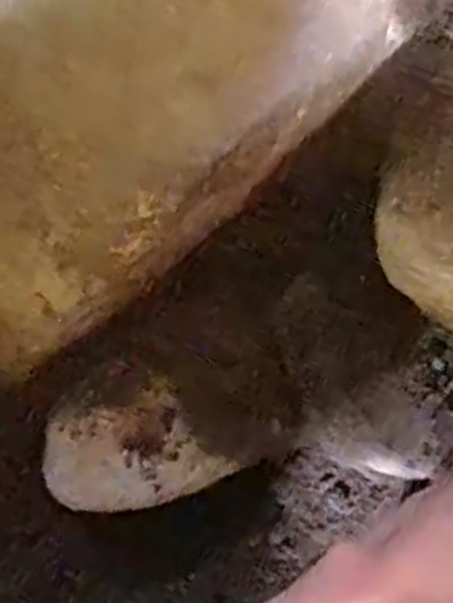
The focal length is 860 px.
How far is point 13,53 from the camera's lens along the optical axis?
0.407 meters

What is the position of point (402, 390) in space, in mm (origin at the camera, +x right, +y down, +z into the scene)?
(116, 58, 576)

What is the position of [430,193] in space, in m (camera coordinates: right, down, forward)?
(0.108, -0.058, 0.458)

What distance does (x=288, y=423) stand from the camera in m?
0.570

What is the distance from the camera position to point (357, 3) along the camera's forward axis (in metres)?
0.389

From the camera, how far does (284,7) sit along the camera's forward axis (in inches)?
14.22

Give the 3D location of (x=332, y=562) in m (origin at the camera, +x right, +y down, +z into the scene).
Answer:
(0.053, 0.129, 0.437)

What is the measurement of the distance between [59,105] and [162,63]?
6.2cm

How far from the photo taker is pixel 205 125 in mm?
394

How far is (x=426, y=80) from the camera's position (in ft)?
1.547

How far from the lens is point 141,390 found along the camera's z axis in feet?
1.701

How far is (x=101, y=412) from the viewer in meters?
0.521

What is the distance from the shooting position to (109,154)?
0.417 m

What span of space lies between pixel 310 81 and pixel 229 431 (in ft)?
0.810
